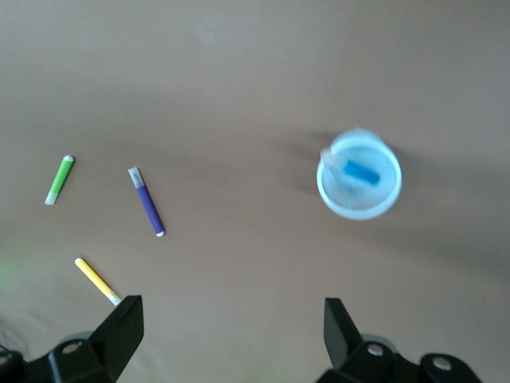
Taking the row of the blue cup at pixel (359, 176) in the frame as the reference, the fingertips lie below it.
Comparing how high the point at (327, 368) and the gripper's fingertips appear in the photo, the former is lower.
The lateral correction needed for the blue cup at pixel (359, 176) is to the right.
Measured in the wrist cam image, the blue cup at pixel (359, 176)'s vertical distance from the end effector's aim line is 5.4cm up.
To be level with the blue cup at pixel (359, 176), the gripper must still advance 21.5cm.
